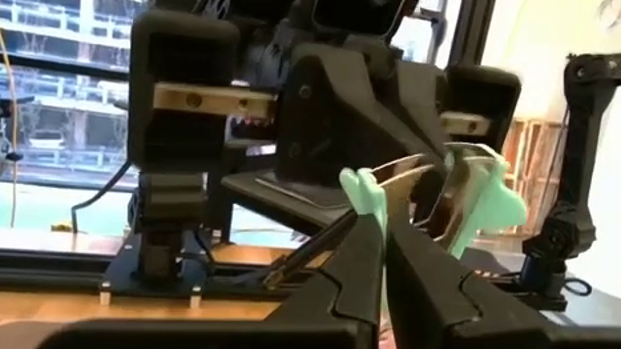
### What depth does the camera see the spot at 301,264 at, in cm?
60.0 centimetres

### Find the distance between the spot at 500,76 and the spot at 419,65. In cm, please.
5.5 centimetres

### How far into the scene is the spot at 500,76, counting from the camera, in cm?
21.4 centimetres

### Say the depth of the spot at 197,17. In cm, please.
16.1 centimetres

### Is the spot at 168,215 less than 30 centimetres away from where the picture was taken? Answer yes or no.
no

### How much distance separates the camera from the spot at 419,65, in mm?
190 millimetres

